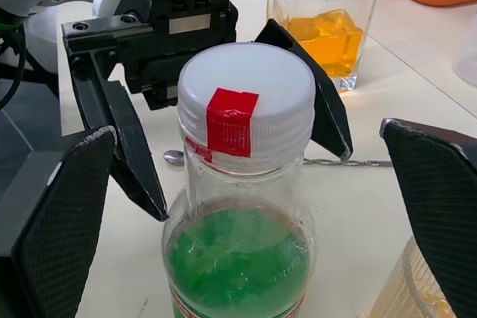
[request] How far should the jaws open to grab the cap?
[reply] I'd estimate 3.2 cm.
